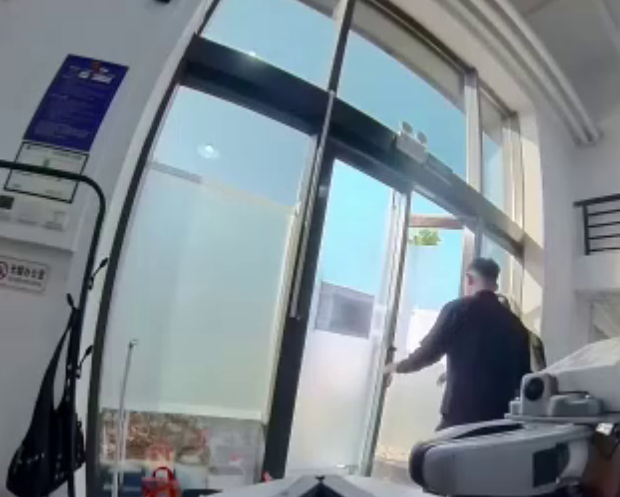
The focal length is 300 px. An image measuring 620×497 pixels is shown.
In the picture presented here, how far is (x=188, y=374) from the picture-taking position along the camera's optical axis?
4.788 feet

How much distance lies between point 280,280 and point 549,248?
11.110ft

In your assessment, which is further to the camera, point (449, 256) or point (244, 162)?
point (449, 256)

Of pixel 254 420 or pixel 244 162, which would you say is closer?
pixel 254 420

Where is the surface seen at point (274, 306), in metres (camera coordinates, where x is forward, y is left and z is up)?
(1.787, 0.219, -0.343)

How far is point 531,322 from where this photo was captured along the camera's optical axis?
293.0 cm

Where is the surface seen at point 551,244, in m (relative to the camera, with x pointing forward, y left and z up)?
(3.228, -2.987, 0.210)

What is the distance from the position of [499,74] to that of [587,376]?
479.7 cm

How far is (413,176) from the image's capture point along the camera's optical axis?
8.131ft

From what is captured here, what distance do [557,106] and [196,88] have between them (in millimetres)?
5093

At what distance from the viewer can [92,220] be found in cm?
108.6

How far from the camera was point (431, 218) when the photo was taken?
8.488ft

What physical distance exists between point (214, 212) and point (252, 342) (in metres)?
0.780

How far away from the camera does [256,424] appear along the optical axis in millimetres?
1559

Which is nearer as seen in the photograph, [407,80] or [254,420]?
[254,420]

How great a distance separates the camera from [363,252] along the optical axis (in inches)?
84.30

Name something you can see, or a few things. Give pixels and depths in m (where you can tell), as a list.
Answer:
- glass door (347, 322)
- bag (46, 442): 0.586 m
- coat rack (14, 166)

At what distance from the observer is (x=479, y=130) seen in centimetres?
323.1
